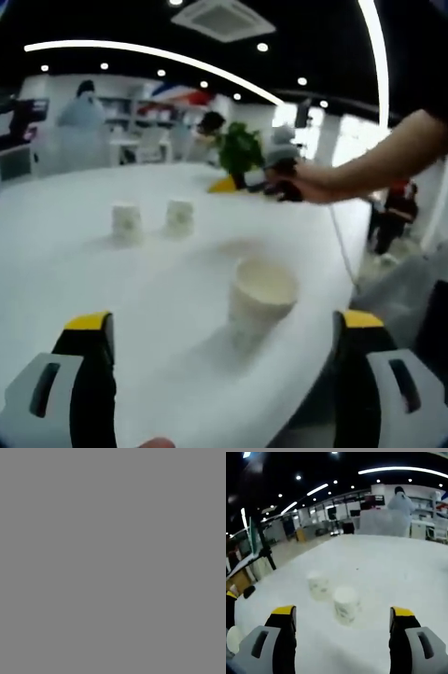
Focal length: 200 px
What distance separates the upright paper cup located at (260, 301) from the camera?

16.0 centimeters

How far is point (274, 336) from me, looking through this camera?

23.5 centimeters

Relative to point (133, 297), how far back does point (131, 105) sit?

369.4 centimeters

